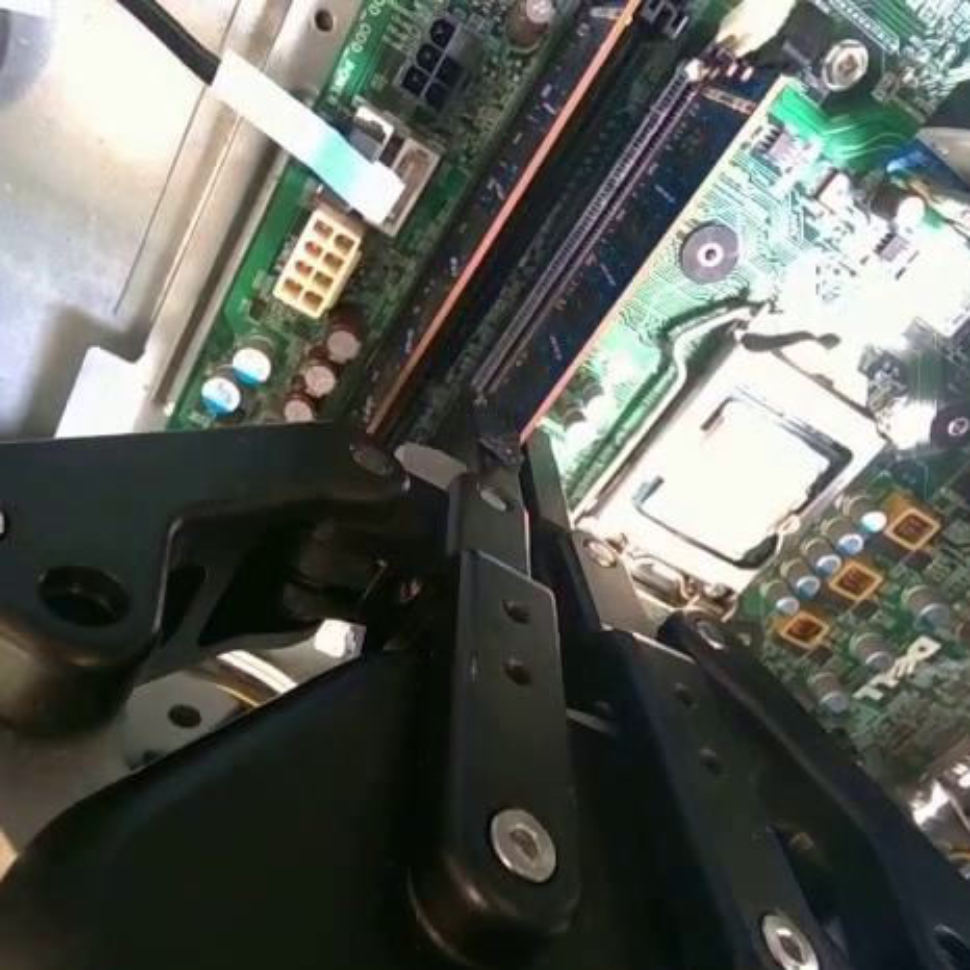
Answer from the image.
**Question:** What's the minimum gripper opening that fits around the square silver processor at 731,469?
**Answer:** Around 56 millimetres across.

